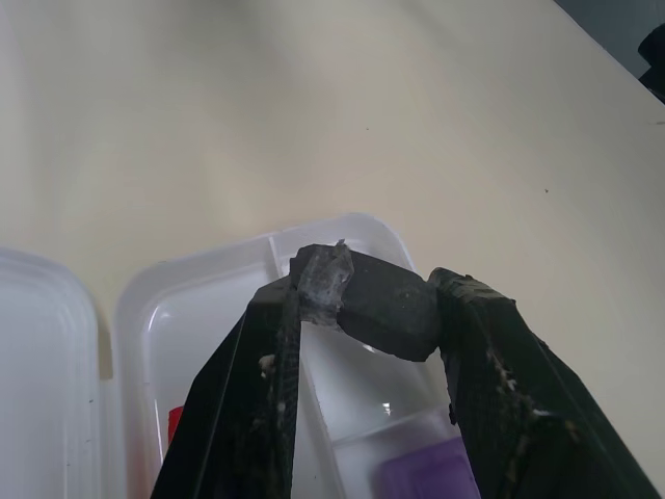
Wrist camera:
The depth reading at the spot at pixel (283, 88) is 17.9 cm.
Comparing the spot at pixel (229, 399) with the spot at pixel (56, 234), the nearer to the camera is the spot at pixel (229, 399).
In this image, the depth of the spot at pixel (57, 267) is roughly 12.7 cm.
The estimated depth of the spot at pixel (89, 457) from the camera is 10.3 cm.
